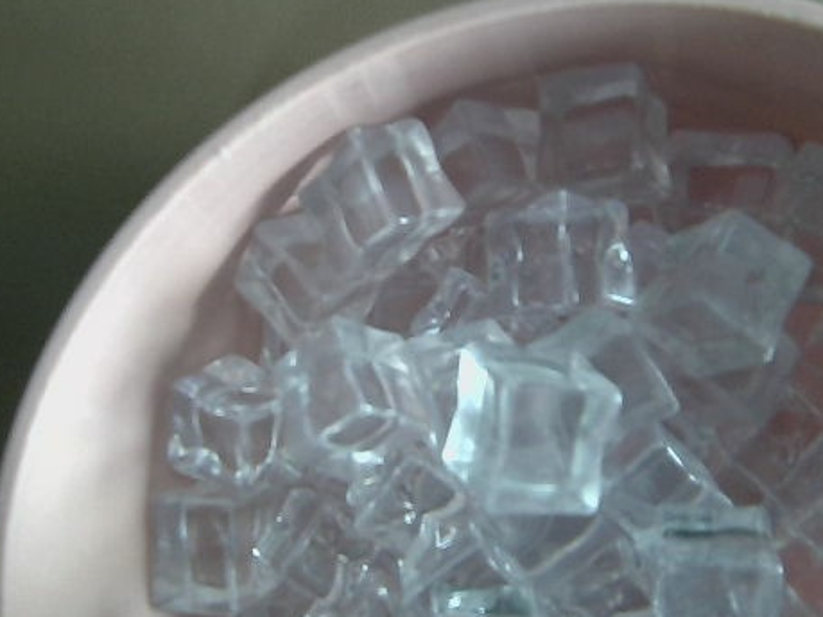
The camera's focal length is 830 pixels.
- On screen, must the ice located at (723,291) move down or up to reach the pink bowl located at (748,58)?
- up
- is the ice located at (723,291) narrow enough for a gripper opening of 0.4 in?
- no
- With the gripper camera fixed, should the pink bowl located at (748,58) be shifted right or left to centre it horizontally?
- left
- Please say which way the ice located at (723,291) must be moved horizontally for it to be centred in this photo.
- left
